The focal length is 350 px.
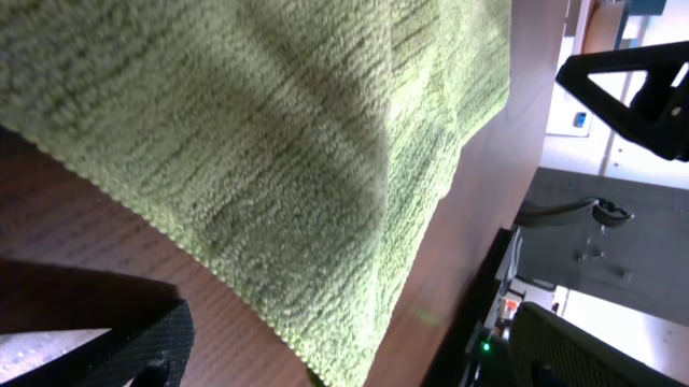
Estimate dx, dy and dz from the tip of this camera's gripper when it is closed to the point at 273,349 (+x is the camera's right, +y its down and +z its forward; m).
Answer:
(-0.027, 0.026, 0.038)

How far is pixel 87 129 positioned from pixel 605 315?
13.796 ft

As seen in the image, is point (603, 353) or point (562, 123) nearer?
point (603, 353)

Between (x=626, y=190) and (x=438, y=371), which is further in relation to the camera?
(x=626, y=190)

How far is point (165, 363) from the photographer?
0.084 metres

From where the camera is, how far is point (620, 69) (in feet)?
0.675

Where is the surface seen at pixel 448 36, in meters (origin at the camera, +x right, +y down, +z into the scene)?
(0.057, -0.089, 0.195)

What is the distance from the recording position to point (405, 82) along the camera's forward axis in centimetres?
15.7

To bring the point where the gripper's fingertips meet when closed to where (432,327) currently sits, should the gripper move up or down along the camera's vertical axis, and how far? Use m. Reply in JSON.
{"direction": "down", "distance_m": 0.090}

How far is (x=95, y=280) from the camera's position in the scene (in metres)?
0.075

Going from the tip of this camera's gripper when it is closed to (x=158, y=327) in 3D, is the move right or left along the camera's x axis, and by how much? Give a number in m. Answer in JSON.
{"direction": "left", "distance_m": 0.043}

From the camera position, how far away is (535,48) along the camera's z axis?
1.482 feet

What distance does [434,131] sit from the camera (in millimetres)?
182

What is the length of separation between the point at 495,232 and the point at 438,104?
375 mm

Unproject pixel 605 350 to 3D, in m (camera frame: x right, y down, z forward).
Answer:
(0.050, 0.030, 0.067)

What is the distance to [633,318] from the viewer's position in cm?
313.3

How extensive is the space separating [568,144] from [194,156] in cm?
390.4

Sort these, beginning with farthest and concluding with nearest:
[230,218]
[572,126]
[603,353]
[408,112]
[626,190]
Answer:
[572,126] → [626,190] → [408,112] → [230,218] → [603,353]

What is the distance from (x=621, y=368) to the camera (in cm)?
6.1

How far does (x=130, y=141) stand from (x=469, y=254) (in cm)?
37.1

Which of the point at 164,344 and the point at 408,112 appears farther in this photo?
the point at 408,112

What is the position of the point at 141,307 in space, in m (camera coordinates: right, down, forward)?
(-0.051, 0.028, 0.085)

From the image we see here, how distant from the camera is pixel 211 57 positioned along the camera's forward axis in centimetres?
8.5

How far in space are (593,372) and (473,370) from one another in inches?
13.62

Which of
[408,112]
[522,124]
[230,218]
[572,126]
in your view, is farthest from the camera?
[572,126]

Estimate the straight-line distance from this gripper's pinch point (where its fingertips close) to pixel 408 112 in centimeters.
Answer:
10.7
